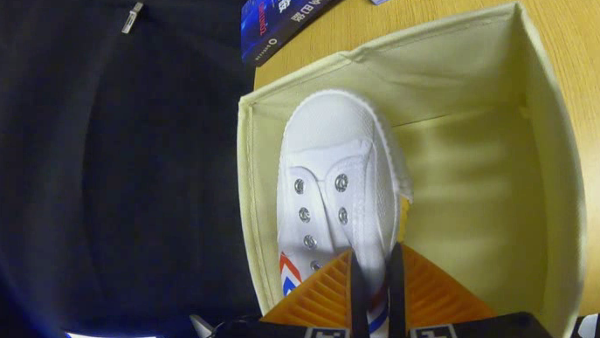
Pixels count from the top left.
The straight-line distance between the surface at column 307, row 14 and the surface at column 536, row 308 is 52.8 cm.
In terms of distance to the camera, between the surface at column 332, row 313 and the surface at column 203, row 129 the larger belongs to the surface at column 203, row 129.
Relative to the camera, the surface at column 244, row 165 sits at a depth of 21.6 cm.
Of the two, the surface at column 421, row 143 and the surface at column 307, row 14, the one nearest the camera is the surface at column 421, row 143.
